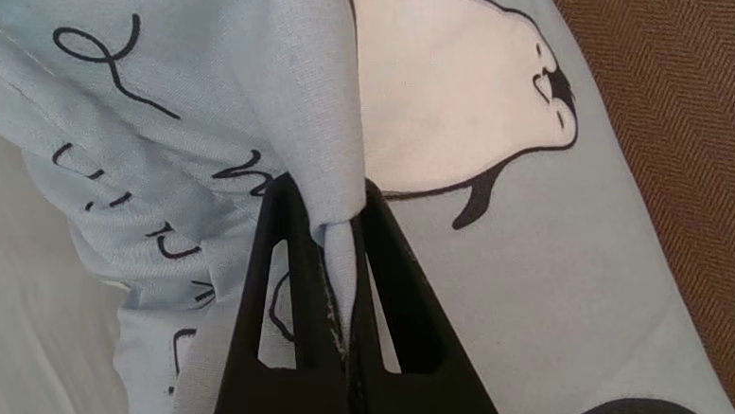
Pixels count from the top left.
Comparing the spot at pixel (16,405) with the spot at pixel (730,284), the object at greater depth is the spot at pixel (730,284).
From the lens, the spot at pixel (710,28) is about 35 centimeters away.
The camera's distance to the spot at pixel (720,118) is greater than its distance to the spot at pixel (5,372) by 15 centimeters.
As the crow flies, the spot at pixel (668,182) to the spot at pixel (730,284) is 6 centimeters.
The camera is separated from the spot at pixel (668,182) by 38 centimeters.
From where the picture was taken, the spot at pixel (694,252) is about 37 centimeters away.
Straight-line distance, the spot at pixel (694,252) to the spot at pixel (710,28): 12 centimeters.
